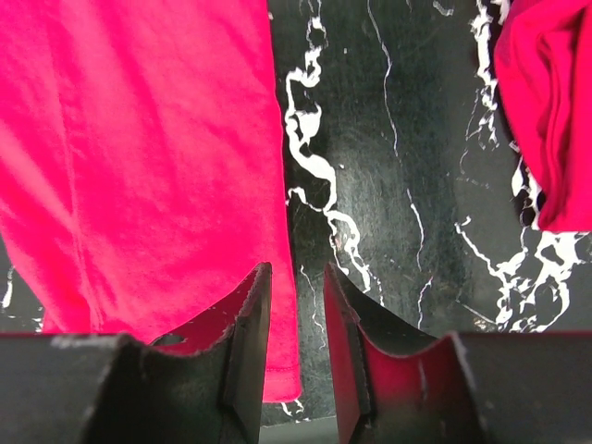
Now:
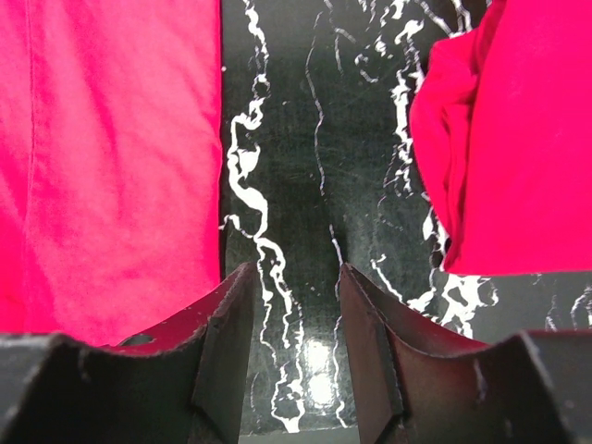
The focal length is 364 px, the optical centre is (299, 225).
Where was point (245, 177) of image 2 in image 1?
[308, 143]
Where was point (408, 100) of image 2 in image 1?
[490, 33]
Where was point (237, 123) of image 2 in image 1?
[292, 81]
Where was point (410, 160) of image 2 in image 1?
[494, 106]
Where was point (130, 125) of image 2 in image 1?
[172, 95]
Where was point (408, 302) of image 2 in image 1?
[497, 265]
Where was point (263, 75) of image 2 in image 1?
[317, 19]
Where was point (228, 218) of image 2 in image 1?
[293, 192]
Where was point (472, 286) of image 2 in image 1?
[568, 242]
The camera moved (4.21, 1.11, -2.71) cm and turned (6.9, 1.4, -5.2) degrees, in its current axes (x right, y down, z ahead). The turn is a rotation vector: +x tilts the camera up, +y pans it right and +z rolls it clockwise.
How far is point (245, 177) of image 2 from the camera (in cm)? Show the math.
Same point in image 1: (308, 143)
Lens distortion: small
Corrected for the turn = (308, 143) rotated by (-6.9, -1.4, 5.2) degrees = (304, 189)
Disparity in x = 304 - 245 = 59 px
Pixels from centre = 304 - 299 = 5 px
Depth = (focal length × move right - pixels from centre × move ahead) / disparity = (364 × 4.21 - 5 × (-2.71)) / 59 = (1532.44 - (-13.55)) / 59 = 1545.99 / 59 = 26.2 cm
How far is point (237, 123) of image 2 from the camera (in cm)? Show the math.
Same point in image 1: (292, 81)
Lens distortion: small
Corrected for the turn = (292, 81) rotated by (-6.9, -1.4, 5.2) degrees = (294, 129)
Disparity in x = 294 - 237 = 57 px
Pixels from centre = 294 - 299 = -5 px
Depth = (focal length × move right - pixels from centre × move ahead) / disparity = (364 × 4.21 - (-5) × (-2.71)) / 57 = (1532.44 - 13.55) / 57 = 1518.89 / 57 = 26.6 cm
